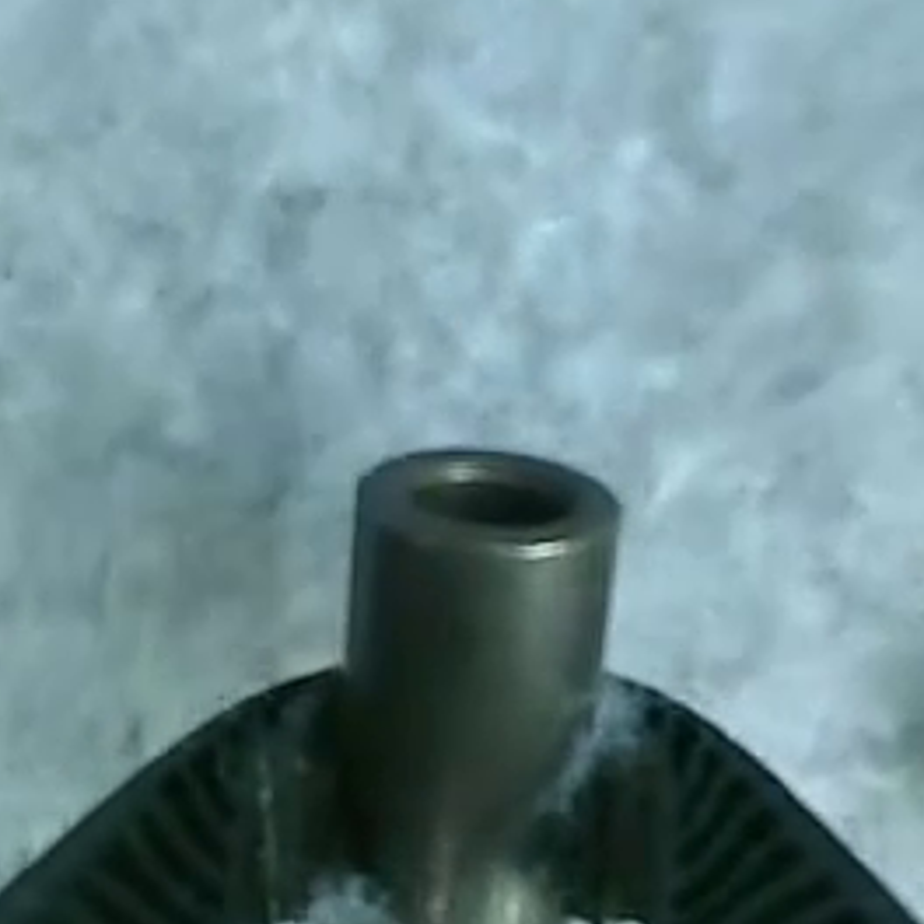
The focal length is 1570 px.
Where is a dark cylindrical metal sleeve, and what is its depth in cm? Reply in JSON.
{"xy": [484, 551], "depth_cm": 10.4}
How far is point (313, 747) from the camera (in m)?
0.12
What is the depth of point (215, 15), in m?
0.12
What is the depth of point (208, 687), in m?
0.14
